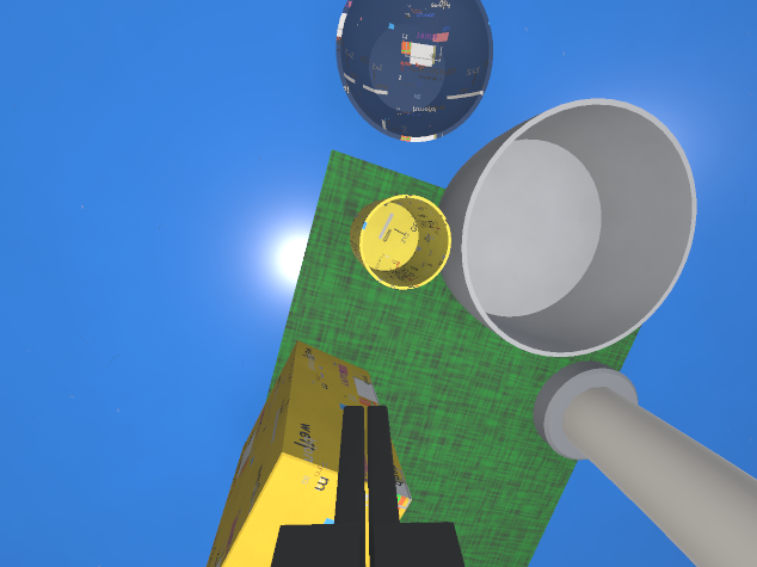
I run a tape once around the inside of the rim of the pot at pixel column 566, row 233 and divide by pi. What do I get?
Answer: 0.146 m
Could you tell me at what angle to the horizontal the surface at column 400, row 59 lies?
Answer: 0 deg
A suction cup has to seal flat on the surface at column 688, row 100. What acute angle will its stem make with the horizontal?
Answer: 90 deg
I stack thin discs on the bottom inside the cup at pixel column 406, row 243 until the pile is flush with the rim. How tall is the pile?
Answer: 0.065 m
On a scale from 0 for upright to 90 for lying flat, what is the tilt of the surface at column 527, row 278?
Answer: 90 deg
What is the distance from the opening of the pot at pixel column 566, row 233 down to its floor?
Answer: 0.070 m
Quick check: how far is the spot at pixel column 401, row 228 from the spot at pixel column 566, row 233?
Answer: 0.134 m
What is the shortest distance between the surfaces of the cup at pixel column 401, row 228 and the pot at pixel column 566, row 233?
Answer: 0.005 m
